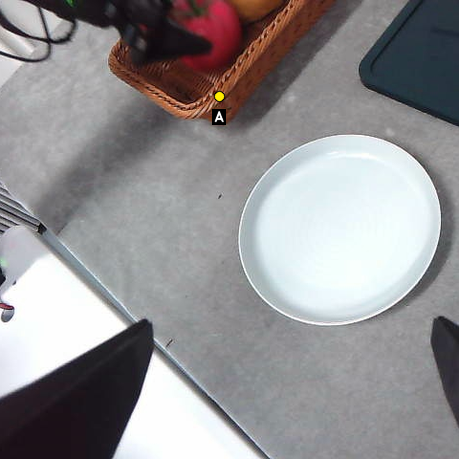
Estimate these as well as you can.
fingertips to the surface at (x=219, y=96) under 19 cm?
Nope
